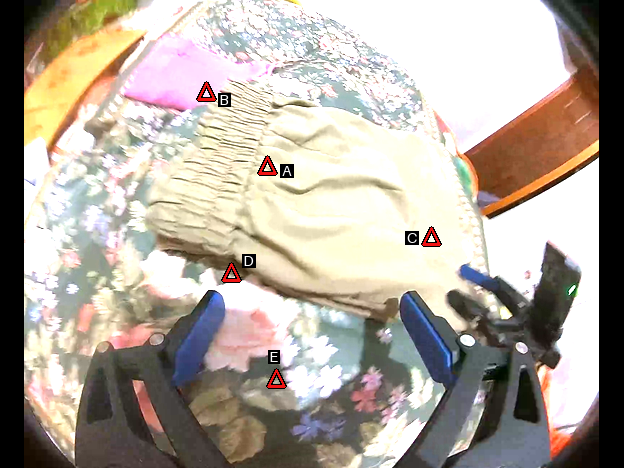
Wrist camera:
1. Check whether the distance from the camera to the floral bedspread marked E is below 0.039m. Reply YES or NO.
NO
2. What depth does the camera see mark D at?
0.122m
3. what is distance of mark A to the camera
0.151m
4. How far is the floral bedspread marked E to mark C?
0.234m
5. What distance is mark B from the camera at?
0.272m
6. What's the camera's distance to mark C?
0.243m
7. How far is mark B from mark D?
0.314m
